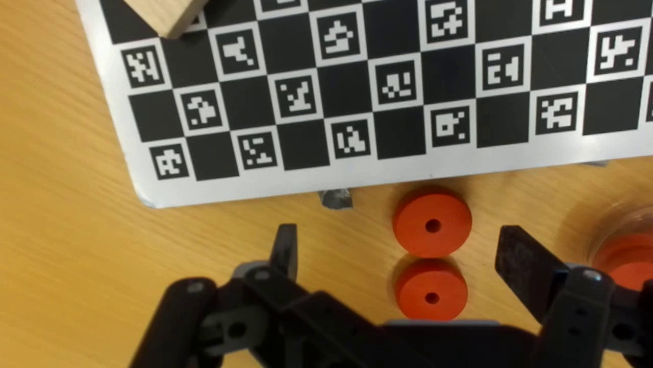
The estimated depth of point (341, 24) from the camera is 14 centimeters.
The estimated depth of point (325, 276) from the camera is 21 centimeters.
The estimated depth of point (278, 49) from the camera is 15 centimeters.
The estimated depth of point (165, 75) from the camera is 15 centimeters.
